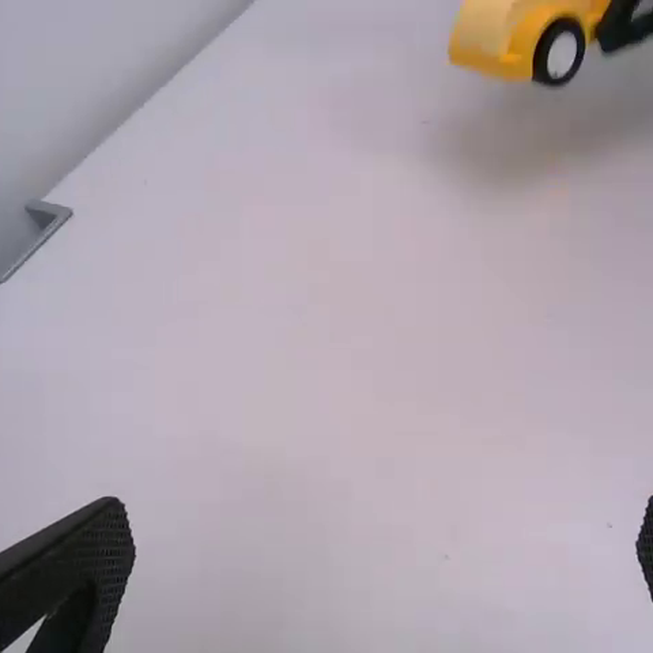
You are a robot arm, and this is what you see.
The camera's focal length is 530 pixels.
Prompt: What's the straight-line gap from fingertip to the taxi at [516, 33]?
[1] 5.7 inches
[2] 8.1 inches
[3] 4.1 inches
[4] 11.5 inches
Response: [2] 8.1 inches

